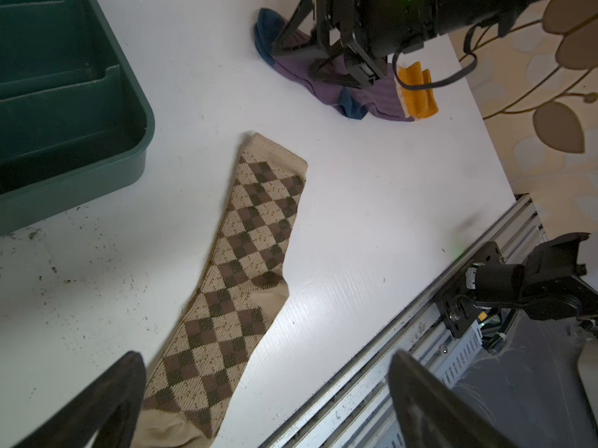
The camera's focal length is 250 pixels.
Prompt: If a marble started at the green divided tray at (33, 117) and rolled straight toward the right edge of the photo, would it cross the photo's centre line?
Response: yes

Prompt: Which side of the frame, left or right, holds the green divided tray at (33, 117)?
Response: left

